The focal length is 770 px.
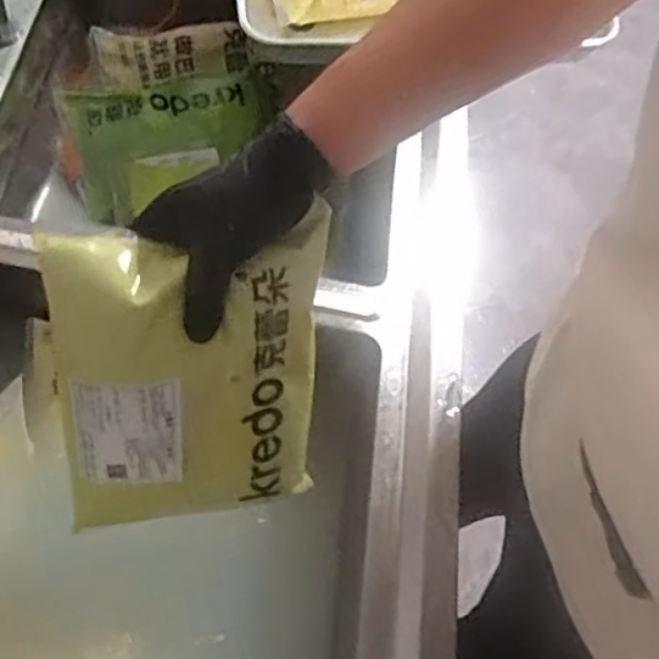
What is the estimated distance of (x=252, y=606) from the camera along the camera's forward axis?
66.3cm

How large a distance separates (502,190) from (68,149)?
1024mm

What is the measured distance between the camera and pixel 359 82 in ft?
1.505

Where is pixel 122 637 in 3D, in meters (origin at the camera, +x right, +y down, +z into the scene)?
(-0.175, 0.257, 0.612)

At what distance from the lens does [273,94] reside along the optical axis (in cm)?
102.0

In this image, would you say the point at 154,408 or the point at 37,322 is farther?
the point at 37,322

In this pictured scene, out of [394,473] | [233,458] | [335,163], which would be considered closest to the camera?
[335,163]

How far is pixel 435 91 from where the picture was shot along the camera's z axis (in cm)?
47.2

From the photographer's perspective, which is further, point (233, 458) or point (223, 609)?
point (223, 609)

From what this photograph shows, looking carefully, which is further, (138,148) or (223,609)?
(138,148)

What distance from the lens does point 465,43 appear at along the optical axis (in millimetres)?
462

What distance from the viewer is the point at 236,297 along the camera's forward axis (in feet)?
1.635

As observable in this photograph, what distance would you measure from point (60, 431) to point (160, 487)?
16.4cm

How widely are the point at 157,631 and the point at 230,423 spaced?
21.6cm

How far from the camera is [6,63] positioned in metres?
0.749

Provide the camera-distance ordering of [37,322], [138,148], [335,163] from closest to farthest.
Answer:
[335,163]
[37,322]
[138,148]

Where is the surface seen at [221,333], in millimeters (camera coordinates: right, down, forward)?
(-75, 2, 503)

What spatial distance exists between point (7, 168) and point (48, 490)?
14.73 inches

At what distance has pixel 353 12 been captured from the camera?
33.51 inches

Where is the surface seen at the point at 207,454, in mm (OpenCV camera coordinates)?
(-94, 93, 557)

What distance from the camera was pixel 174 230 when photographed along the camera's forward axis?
493mm

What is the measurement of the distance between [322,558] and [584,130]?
1.237 m
